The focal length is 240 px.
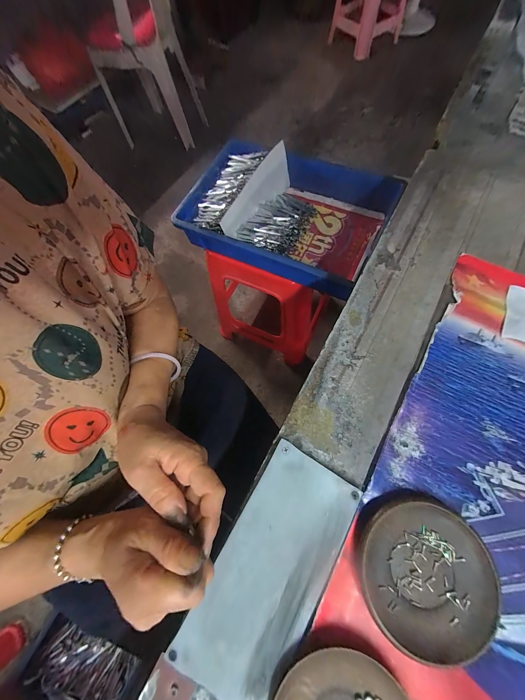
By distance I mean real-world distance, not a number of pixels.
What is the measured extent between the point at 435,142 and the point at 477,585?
620 millimetres

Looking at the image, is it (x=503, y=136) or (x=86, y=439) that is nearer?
(x=86, y=439)

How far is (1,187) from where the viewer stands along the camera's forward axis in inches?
5.75

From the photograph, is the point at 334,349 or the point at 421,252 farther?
the point at 421,252

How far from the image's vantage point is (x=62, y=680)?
0.656 m

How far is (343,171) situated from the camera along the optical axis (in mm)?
547

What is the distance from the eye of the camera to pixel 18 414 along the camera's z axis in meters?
0.189

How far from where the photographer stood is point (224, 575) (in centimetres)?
21.8

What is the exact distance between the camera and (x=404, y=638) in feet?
0.645

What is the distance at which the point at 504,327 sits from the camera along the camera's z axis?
28.7 cm

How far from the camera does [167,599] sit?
16.1cm

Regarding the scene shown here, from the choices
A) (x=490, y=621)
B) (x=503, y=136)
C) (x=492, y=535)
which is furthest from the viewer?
(x=503, y=136)

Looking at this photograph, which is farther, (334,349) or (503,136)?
(503,136)

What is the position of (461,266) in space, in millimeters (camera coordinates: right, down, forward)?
(266, -112, 319)

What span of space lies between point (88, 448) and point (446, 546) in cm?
35.3

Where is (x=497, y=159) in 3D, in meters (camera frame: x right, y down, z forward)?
(0.376, -0.304, 0.381)

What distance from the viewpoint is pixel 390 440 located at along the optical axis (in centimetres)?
25.3

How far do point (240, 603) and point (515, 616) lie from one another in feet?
0.787

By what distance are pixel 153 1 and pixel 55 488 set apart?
1911mm

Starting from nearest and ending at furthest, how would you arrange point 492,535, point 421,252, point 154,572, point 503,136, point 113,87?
1. point 154,572
2. point 492,535
3. point 421,252
4. point 503,136
5. point 113,87

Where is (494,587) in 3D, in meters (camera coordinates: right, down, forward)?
(0.198, 0.202, 0.203)

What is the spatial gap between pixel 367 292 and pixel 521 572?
1.020 feet

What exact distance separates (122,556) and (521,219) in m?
0.594
